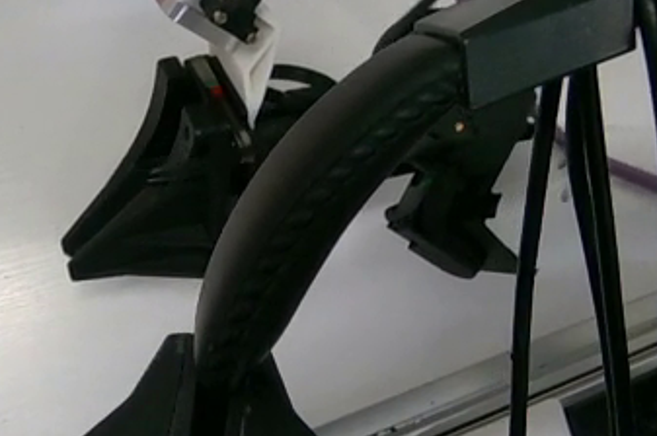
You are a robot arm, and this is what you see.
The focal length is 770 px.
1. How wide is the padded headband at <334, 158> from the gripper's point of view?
1.5 cm
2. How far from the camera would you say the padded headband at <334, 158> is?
10.1 cm
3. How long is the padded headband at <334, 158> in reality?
5.4 cm
